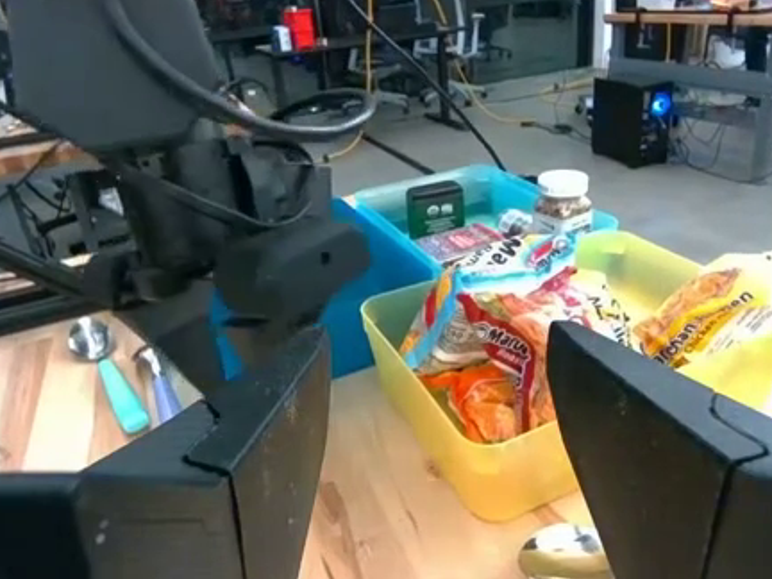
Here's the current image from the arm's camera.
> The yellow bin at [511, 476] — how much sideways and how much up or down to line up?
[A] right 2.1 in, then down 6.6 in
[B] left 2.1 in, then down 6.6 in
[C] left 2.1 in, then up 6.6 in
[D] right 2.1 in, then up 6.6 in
A
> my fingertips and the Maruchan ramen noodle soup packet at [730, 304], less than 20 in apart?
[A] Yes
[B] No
A
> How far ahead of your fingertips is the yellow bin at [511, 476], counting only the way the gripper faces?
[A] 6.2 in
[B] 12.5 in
A
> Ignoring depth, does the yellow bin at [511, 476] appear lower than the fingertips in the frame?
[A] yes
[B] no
A
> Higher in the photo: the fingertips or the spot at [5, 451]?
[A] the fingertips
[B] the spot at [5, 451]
A
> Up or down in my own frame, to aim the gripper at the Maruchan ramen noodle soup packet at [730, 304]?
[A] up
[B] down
B
